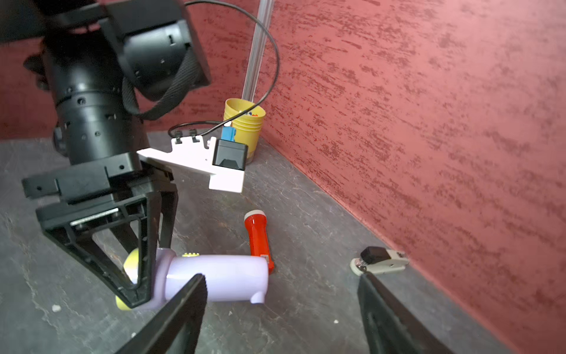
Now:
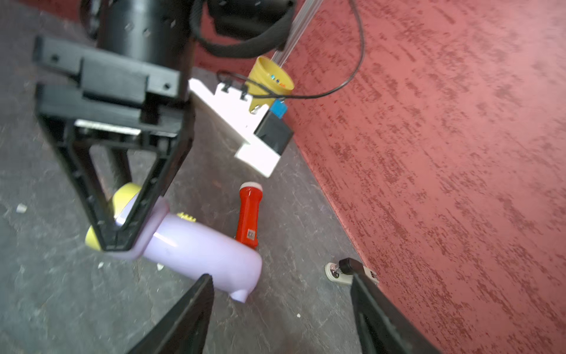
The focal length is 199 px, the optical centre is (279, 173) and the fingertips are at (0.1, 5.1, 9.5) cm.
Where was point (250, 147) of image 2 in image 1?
[217, 176]
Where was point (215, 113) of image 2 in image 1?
[176, 164]
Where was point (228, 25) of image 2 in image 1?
[156, 91]
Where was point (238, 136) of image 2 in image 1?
[204, 173]
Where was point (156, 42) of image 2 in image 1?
[107, 136]
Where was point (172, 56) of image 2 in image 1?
[125, 139]
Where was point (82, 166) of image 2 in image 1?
[89, 252]
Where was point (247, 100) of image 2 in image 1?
[199, 140]
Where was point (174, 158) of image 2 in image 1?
[153, 214]
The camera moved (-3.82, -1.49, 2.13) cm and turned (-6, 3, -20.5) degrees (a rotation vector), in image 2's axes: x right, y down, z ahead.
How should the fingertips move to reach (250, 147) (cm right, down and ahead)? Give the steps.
Same point in image 1: (217, 176)
Lens distortion: small
Corrected for the turn = (217, 176) rotated by (6, -3, 20.5) degrees = (212, 131)
Parallax in x = 212 - 250 = -38 px
Pixels from centre = 212 - 279 = -67 px
Depth = (focal length * move right - pixels from centre * move ahead) / parallax = (199 * (-3.82) - (-67) * 2.13) / (-38) = (-760.18 - (-142.71)) / (-38) = -617.47 / (-38) = 16.2 cm
Right of the camera: about -2.3 cm
Down from the camera: about -1.9 cm
From the fingertips = (right, down, depth) - fingertips = (-2.3, -1.9, 16.2) - (0.1, 5.1, 9.5) = (-2.4, -7.0, 6.7) cm
Between the fingers? no
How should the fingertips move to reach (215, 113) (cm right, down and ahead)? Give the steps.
Same point in image 1: (176, 164)
Lens distortion: small
Corrected for the turn = (176, 164) rotated by (6, -3, 20.5) degrees = (174, 103)
Parallax in x = 174 - 215 = -41 px
Pixels from centre = 174 - 279 = -105 px
Depth = (focal length * move right - pixels from centre * move ahead) / parallax = (199 * (-3.82) - (-105) * 2.13) / (-41) = (-760.18 - (-223.65)) / (-41) = -536.53 / (-41) = 13.1 cm
Right of the camera: about -4.2 cm
Down from the camera: about -3.7 cm
From the fingertips = (right, down, depth) - fingertips = (-4.2, -3.7, 13.1) - (0.1, 5.1, 9.5) = (-4.3, -8.8, 3.6) cm
Between the fingers? no
